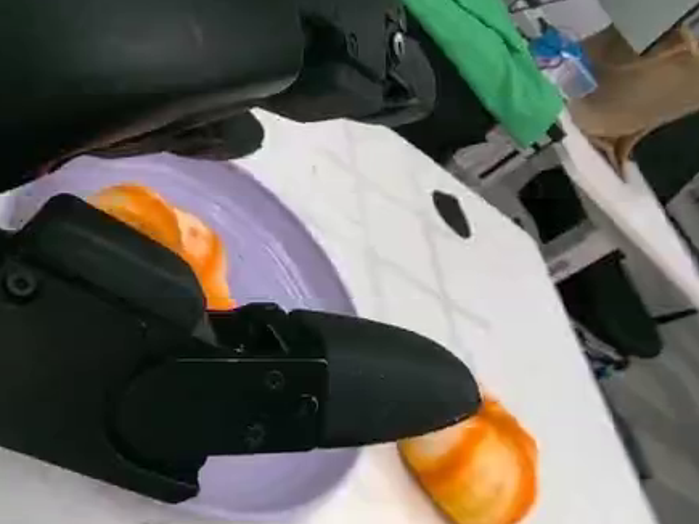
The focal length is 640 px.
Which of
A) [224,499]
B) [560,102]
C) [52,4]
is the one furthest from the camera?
[560,102]

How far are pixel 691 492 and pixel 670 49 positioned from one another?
2189 millimetres

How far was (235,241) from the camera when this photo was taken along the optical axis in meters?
0.35

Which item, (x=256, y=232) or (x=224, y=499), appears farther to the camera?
(x=256, y=232)

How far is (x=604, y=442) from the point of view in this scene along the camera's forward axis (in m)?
0.60

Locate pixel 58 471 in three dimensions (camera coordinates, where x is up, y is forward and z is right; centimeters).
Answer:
(-7.4, 21.6, -10.2)

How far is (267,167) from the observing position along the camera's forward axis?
436 millimetres

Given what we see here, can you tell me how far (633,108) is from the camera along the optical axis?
1155mm

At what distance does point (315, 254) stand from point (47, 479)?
0.637ft

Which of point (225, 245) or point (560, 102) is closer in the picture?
point (225, 245)

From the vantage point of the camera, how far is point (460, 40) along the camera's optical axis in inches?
30.15

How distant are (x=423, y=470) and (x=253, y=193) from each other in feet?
0.59

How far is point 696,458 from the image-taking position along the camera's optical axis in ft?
9.53

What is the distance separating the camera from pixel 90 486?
8.73 inches

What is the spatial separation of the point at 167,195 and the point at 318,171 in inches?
7.20

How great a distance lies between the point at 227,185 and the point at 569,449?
37.1cm

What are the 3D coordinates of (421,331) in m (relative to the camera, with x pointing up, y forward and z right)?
(-0.051, 0.467, 0.052)

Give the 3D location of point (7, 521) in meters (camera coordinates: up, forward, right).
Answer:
(-0.083, 0.196, -0.109)

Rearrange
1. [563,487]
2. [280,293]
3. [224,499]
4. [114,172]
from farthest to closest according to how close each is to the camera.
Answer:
[563,487], [280,293], [114,172], [224,499]

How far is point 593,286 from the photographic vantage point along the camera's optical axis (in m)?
1.60

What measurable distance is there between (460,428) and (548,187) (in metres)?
1.53

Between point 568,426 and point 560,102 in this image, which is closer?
point 568,426

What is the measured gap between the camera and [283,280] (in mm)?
358
